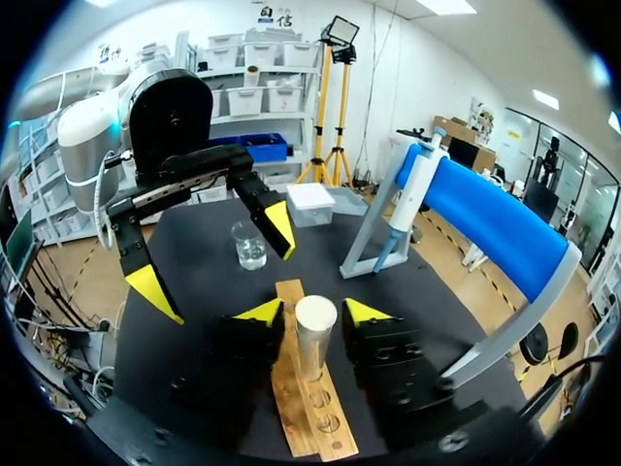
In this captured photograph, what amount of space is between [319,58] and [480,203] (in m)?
1.830

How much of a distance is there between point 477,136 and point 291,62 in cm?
402.2

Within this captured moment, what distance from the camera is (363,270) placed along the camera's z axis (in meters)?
0.404

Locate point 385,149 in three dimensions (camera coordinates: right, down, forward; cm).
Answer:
(100.1, -109.0, 262.5)

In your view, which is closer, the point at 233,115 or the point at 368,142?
the point at 233,115

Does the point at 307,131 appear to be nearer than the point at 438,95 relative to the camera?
Yes

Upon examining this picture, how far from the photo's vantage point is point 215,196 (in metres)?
1.716

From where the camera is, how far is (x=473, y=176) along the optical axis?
180 millimetres

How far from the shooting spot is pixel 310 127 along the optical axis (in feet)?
6.745

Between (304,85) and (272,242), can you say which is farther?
(304,85)

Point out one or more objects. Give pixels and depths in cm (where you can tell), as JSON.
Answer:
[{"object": "small glass beaker", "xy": [249, 246]}, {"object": "pale box", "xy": [312, 204], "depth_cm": 50.5}, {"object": "blue stand", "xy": [485, 223], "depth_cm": 16.3}, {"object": "tube", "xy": [315, 335], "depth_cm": 8.9}]

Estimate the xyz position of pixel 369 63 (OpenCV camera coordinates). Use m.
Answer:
(0.660, -1.981, 1.827)

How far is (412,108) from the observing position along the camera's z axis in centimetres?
234.0

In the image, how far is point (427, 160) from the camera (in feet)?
0.689

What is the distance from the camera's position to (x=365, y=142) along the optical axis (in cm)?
246.7

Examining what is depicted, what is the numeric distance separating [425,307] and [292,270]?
280 mm

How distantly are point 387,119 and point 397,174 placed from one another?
2629mm

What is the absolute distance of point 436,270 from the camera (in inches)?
58.48
